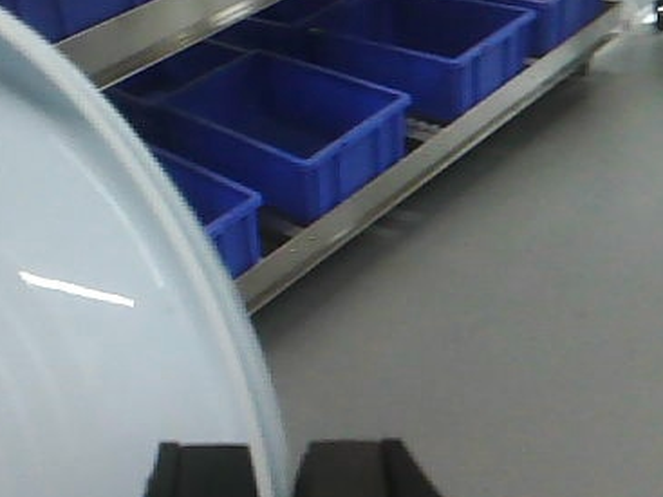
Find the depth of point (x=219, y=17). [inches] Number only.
67.8
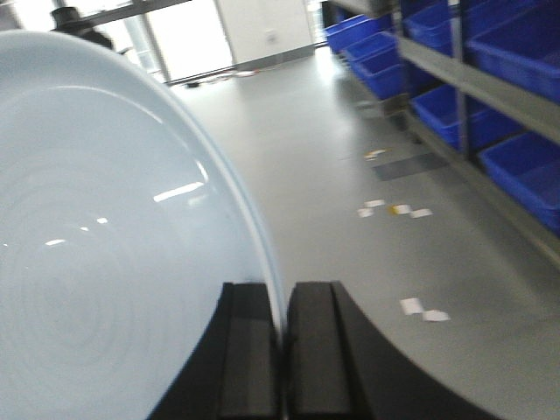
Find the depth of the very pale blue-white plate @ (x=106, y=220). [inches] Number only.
7.0
